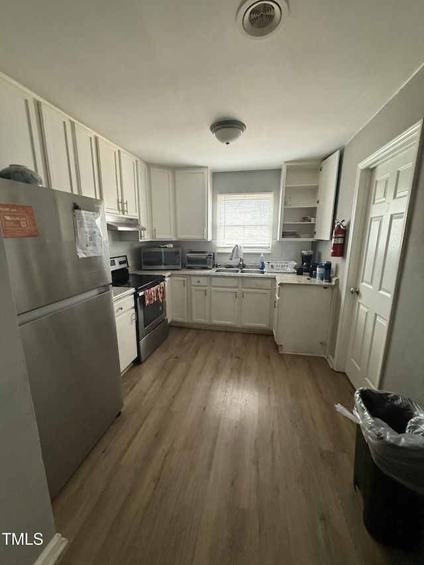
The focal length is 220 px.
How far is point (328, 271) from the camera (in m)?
2.61
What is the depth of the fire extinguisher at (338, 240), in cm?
233.6
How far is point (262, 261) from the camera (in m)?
3.48
